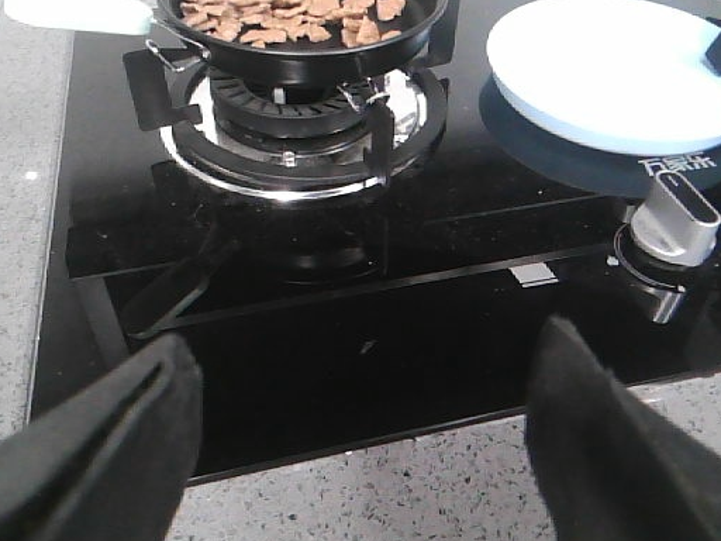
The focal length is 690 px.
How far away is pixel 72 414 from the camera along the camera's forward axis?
0.084 m

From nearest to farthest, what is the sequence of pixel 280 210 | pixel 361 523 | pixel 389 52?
pixel 361 523 → pixel 389 52 → pixel 280 210

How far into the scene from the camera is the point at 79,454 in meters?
0.078

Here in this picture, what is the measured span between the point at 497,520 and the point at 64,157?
1.050 feet

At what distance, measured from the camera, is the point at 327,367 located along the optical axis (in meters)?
0.315

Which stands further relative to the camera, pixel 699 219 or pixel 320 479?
pixel 699 219

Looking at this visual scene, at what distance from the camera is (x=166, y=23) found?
0.358 metres

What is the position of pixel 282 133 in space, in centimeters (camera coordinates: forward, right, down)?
(39.5, -4.5, -7.9)

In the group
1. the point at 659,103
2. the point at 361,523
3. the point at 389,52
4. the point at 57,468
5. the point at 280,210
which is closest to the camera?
the point at 57,468

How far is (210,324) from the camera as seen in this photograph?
0.331m

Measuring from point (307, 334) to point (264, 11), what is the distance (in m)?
0.199

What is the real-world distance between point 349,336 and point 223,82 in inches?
7.32

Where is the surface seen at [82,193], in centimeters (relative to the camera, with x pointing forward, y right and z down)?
(39.6, -15.7, -4.4)

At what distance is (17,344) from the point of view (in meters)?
0.328

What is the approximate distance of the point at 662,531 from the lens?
7.8cm

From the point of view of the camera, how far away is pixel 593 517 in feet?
0.305

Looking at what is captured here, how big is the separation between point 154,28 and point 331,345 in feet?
0.676

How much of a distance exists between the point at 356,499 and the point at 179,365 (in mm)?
190

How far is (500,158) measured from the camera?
1.379ft

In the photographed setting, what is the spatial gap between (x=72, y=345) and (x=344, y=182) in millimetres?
163

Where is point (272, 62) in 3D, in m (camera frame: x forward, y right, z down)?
(0.342, -0.044, -0.104)

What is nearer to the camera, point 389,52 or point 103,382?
point 103,382
